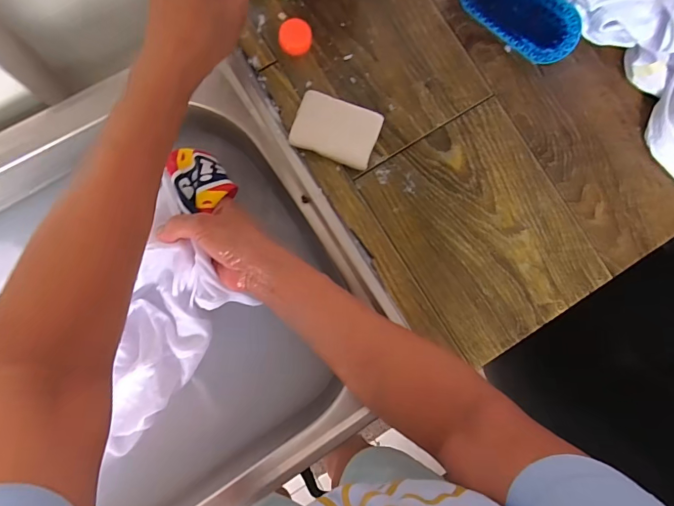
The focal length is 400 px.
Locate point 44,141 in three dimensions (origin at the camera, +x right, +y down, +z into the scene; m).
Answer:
(-0.269, -0.102, 0.360)

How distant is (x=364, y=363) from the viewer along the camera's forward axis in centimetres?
32.2

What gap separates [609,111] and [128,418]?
0.589 meters

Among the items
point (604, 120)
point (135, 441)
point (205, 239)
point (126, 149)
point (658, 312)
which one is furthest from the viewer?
point (658, 312)

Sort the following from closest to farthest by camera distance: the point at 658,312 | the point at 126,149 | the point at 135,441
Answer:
the point at 126,149 < the point at 135,441 < the point at 658,312

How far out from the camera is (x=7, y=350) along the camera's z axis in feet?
0.685

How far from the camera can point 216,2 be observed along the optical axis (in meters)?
0.265

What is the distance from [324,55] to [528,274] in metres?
0.297

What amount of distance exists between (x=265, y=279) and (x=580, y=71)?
0.393 metres

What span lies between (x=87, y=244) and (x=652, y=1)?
50.6 centimetres

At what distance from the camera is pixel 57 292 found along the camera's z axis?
228mm

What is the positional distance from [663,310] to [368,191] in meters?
0.780

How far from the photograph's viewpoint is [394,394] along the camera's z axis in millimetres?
312

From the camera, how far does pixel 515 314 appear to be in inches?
15.38

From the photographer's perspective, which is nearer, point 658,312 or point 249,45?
point 249,45

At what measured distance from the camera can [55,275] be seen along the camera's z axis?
229 millimetres

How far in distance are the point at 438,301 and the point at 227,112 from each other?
272 millimetres

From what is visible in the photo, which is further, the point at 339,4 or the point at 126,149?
the point at 339,4

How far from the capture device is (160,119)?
10.11 inches

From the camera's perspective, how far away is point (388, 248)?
1.264 ft

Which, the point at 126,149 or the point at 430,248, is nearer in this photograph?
the point at 126,149

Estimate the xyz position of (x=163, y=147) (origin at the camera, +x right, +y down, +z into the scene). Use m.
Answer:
(-0.118, -0.071, 0.268)

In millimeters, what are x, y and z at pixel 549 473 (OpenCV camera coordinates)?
(117, 122, 218)
